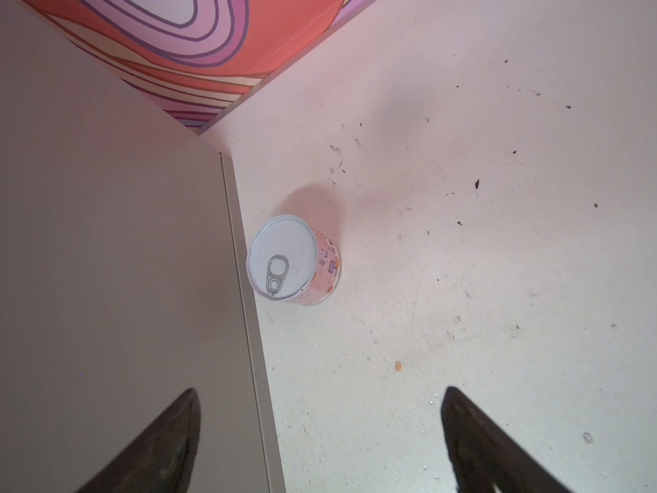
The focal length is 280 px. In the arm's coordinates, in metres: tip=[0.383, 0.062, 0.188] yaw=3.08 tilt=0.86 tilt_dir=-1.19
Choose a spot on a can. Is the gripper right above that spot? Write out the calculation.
Can: pixel (292, 255)
Spot straight below the gripper: (401, 359)
Offset right in the picture ≈ -0.078 m
Offset up in the picture ≈ 0.084 m
Picture right, in the arm's axes = (cos(yaw), sin(yaw)) = (cos(3.08), sin(3.08)) = (-0.998, 0.062)
Picture up, in the arm's axes = (-sin(yaw), cos(yaw)) = (-0.062, -0.998)
Move = offset right × picture right + offset up × picture up = -0.078 × (-0.998, 0.062) + 0.084 × (-0.062, -0.998) = (0.073, -0.089) m
Goal = tip + move = (0.383, 0.062) + (0.073, -0.089) = (0.456, -0.027) m
Length of the move = √(0.073² + (-0.089)²) = 0.115 m
Lined up (within 0.02 m)? 0.115 ≥ 0.02, so no
